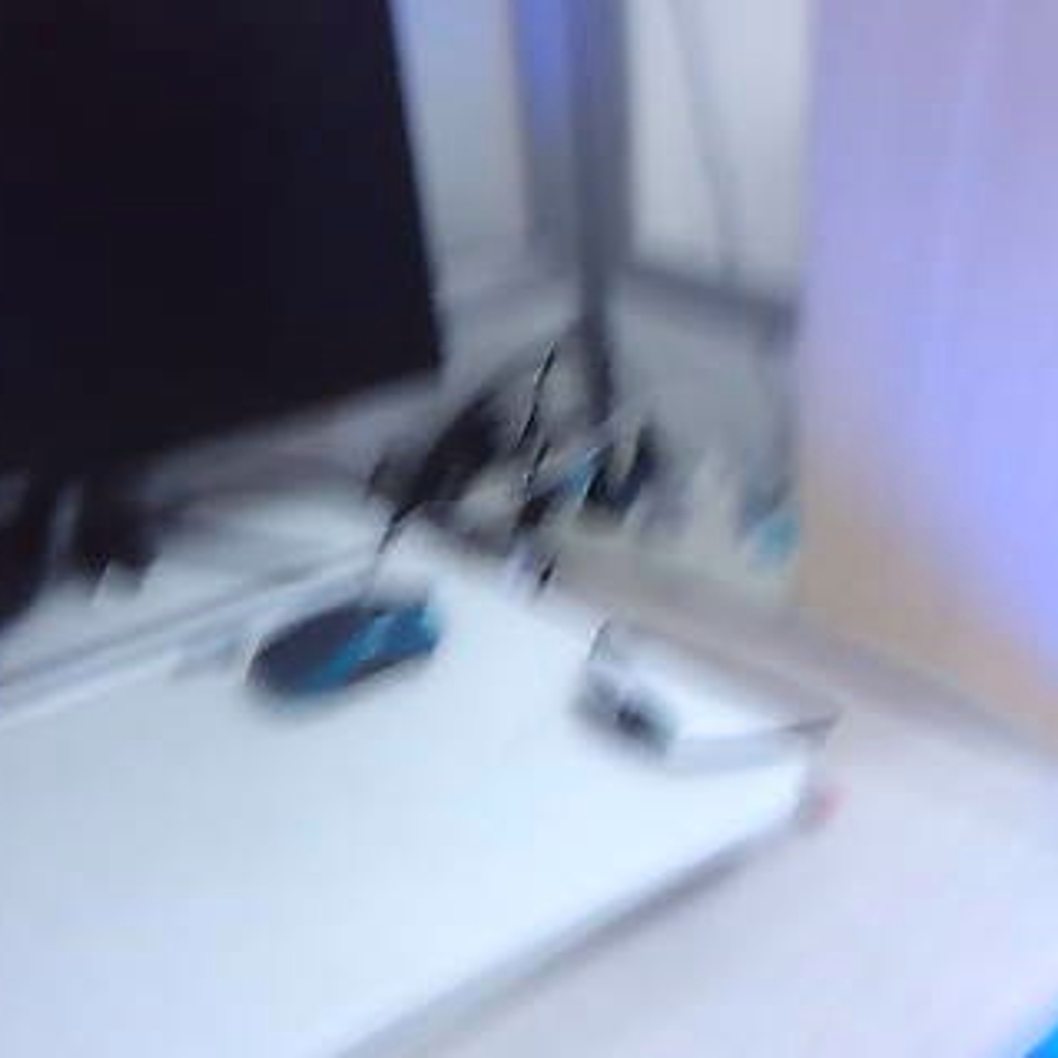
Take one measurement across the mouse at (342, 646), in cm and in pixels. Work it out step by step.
Physical size ≈ 9.5 cm
Endpoints: (257, 682), (432, 610)
Size in pixels = √((432 - 257)² + (682 - 610)²) = 189 px
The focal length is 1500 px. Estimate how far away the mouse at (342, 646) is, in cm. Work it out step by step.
Distance = focal length × physical size / size in pixels = 1500 × 9.5 / 189 = 75.4 cm
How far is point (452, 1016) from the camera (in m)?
0.595
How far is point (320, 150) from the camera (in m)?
0.809
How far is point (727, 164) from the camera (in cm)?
99.7
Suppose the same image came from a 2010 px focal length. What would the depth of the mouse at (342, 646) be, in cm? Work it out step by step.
Distance = focal length × physical size / size in pixels = 2010 × 9.5 / 189 = 101.0 cm
